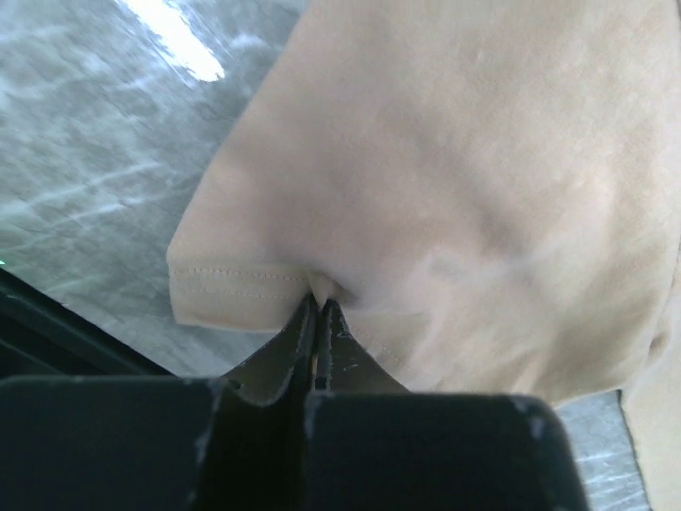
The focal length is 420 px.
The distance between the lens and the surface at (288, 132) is 5 in.
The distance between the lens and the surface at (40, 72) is 4 in.
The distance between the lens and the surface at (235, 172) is 5 in.
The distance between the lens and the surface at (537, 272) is 6 in.
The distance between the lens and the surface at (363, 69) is 4 in.
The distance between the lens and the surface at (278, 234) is 5 in.
